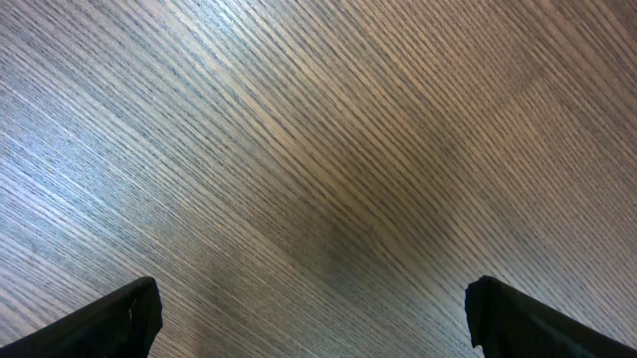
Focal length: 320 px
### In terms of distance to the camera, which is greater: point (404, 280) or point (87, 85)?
Point (404, 280), it's more distant.

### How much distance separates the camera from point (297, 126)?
Somewhere near 5.1in.

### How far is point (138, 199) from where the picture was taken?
The camera is 5.2in from point (138, 199).

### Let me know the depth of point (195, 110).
5.0in, roughly.

